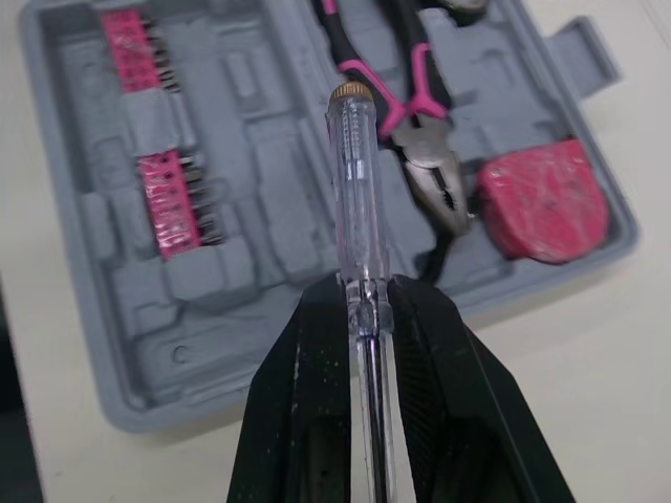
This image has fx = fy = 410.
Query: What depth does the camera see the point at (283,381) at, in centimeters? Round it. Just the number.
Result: 6
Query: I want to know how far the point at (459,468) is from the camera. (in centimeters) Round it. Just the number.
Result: 6
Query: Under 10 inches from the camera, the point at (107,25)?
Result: yes
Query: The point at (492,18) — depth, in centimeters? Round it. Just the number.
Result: 22
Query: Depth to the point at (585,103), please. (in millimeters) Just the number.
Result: 223
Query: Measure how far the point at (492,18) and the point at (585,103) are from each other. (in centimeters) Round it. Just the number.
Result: 7
